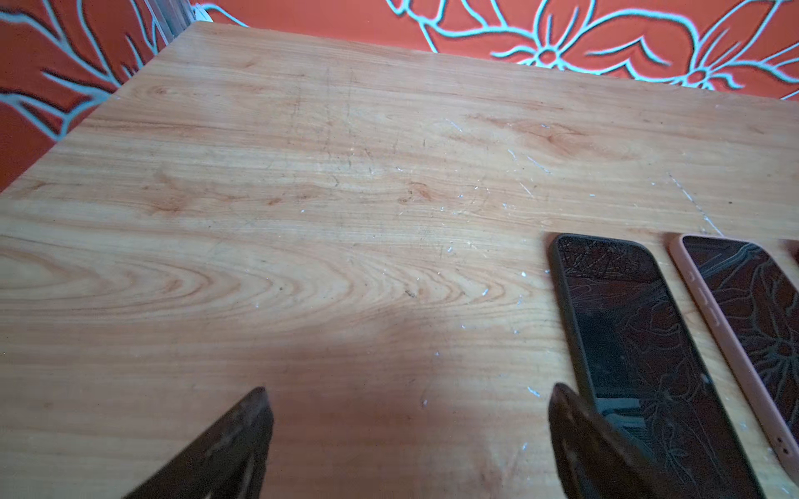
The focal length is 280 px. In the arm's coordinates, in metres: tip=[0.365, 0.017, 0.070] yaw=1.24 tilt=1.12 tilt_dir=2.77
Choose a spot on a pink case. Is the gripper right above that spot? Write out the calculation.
Pink case: pixel (708, 309)
Going straight down, the gripper lands at: (393, 424)
Offset right in the picture: about 0.209 m
Offset up in the picture: about 0.060 m
Picture right, in the arm's axes = (cos(yaw), sin(yaw)) = (cos(1.24), sin(1.24)) = (0.325, 0.946)
Picture up, in the arm's axes = (-sin(yaw), cos(yaw)) = (-0.946, 0.325)
Move = offset right * picture right + offset up * picture up = 0.209 * (0.325, 0.946) + 0.060 * (-0.946, 0.325) = (0.011, 0.217) m
Target = tip + move = (0.365, 0.017) + (0.011, 0.217) = (0.376, 0.234) m
Length of the move = sqrt(0.011^2 + 0.217^2) = 0.217 m
Lined up (within 0.02 m)? 0.217 >= 0.02, so no
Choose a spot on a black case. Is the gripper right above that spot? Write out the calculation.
Black case: pixel (565, 303)
Going straight down, the gripper lands at: (393, 424)
Offset right in the picture: about 0.109 m
Offset up in the picture: about 0.062 m
Picture right, in the arm's axes = (cos(yaw), sin(yaw)) = (cos(1.24), sin(1.24)) = (0.325, 0.946)
Picture up, in the arm's axes = (-sin(yaw), cos(yaw)) = (-0.946, 0.325)
Move = offset right * picture right + offset up * picture up = 0.109 * (0.325, 0.946) + 0.062 * (-0.946, 0.325) = (-0.023, 0.123) m
Target = tip + move = (0.365, 0.017) + (-0.023, 0.123) = (0.342, 0.140) m
Length of the move = sqrt((-0.023)^2 + 0.123^2) = 0.125 m
Lined up (within 0.02 m)? 0.125 >= 0.02, so no
